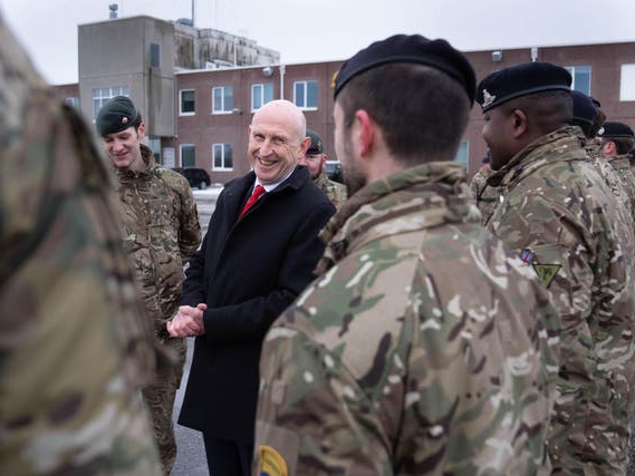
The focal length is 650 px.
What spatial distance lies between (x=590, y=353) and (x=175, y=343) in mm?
2544

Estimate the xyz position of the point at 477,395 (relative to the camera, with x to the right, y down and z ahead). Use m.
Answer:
(0.32, 0.32, 1.32)

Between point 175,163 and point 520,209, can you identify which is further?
point 175,163

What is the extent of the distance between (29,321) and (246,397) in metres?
2.20

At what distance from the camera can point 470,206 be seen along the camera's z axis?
1515 millimetres

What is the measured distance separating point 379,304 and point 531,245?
1442mm

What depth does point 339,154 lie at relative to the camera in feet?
5.29

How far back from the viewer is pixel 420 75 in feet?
4.91

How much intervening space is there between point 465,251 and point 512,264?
192 millimetres

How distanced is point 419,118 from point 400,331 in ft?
1.68

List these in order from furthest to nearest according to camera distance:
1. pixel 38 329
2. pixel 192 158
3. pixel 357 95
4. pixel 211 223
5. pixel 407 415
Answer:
pixel 192 158, pixel 211 223, pixel 357 95, pixel 407 415, pixel 38 329

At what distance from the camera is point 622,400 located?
2786 mm

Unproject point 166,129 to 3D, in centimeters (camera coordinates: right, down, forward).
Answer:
(-879, -632, 3818)

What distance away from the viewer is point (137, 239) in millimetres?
3962

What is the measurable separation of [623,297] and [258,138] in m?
1.80

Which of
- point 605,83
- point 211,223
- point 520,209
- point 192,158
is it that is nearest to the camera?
point 520,209

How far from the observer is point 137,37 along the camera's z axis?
37499 millimetres

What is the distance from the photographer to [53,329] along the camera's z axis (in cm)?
69

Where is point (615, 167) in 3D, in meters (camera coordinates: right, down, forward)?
(3.22, -0.76, 6.95)

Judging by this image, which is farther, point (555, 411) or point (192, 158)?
point (192, 158)

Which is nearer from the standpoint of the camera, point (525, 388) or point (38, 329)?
point (38, 329)

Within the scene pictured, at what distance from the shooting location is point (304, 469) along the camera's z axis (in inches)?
49.1

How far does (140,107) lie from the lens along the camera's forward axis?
37276mm
